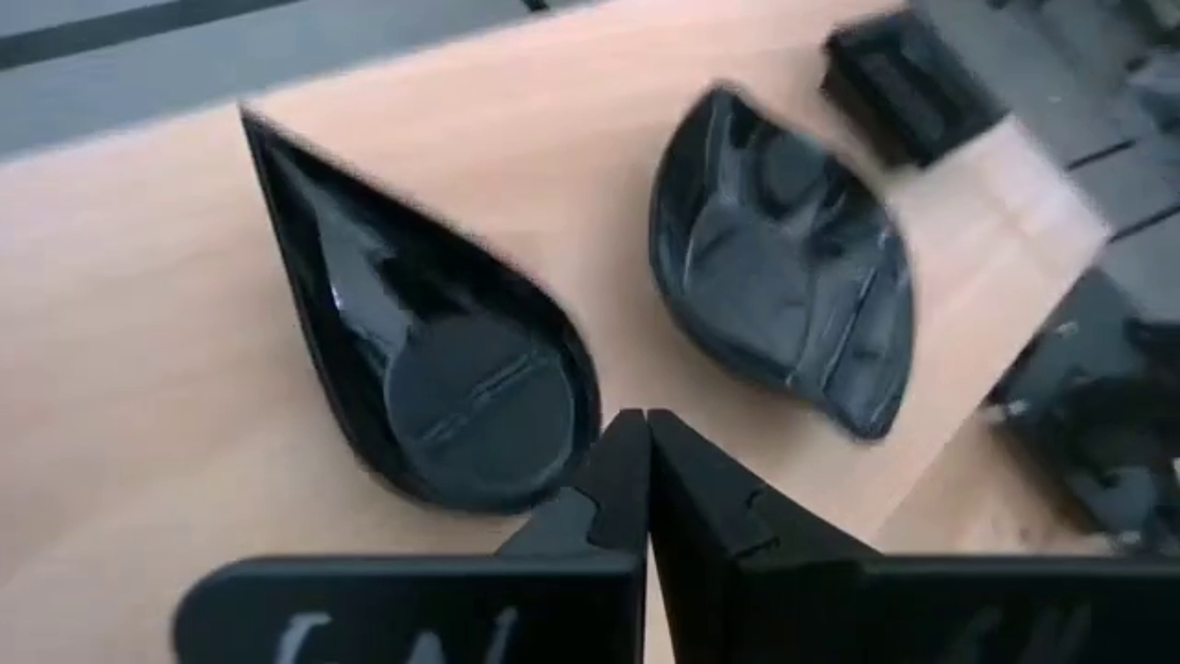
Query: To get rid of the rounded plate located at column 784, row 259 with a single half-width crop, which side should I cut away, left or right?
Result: Right
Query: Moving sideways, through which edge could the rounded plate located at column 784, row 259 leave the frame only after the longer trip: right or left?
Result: Left
